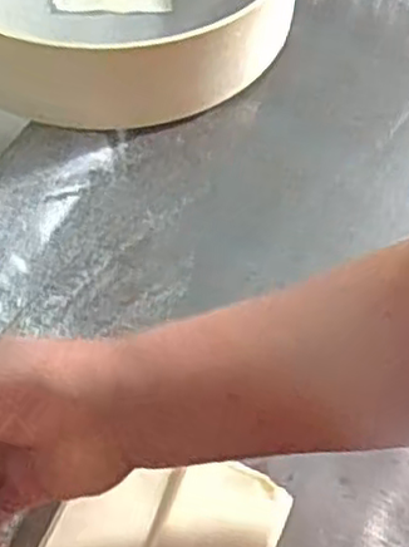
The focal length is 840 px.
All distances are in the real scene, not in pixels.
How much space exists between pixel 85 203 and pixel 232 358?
0.787 feet

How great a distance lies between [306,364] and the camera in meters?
0.348

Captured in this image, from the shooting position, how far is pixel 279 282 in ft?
1.815

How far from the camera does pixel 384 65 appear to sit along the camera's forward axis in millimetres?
670

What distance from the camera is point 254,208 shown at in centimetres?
58.2

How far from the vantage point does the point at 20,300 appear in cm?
51.8

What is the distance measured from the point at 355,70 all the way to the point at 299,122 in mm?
78

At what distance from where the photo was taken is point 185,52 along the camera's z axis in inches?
21.62

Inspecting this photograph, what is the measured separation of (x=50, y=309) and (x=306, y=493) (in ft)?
0.615

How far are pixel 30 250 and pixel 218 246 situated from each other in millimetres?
124

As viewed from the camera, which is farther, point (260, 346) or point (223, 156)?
point (223, 156)

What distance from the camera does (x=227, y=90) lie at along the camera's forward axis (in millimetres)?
607

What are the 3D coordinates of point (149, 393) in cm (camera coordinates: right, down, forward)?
(-2.3, 5.0, 35.3)

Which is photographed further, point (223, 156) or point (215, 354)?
point (223, 156)

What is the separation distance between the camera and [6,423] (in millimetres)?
358

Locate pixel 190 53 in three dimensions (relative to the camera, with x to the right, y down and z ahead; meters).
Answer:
(-0.010, -0.147, 0.552)

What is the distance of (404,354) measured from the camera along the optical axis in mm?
338

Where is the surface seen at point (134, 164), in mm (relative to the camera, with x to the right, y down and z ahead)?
(-49, -76, 581)

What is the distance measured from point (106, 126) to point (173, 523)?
0.924 feet

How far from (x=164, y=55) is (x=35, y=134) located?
112mm

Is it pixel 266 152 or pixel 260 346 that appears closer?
pixel 260 346
